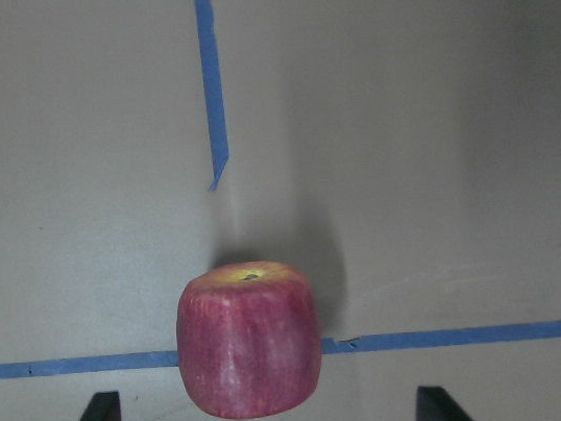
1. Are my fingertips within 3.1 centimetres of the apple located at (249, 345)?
No
